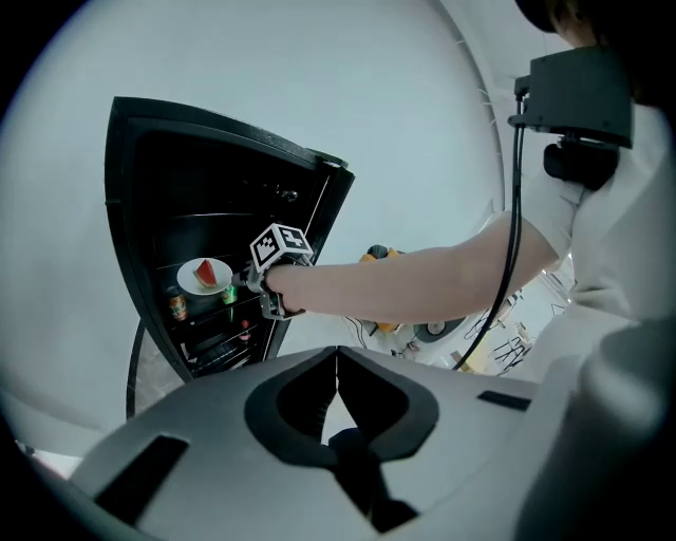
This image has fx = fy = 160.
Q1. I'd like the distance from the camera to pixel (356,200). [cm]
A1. 116.0 cm

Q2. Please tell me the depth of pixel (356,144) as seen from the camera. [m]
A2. 0.871 m

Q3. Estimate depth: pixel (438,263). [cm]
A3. 16.7 cm

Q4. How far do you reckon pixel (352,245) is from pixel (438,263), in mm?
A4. 1306 mm

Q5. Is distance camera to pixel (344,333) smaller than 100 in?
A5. yes

